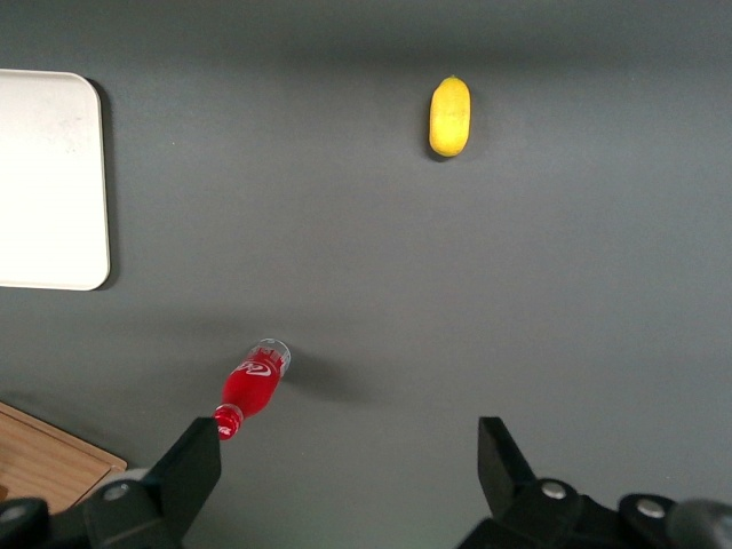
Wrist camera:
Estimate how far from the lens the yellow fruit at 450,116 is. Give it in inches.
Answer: 19.6
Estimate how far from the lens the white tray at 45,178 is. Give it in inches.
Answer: 22.0
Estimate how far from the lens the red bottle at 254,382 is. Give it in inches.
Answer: 18.9
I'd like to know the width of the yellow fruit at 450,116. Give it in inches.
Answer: 1.8
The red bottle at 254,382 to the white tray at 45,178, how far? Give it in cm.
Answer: 38.5
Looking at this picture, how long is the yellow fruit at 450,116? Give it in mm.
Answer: 92
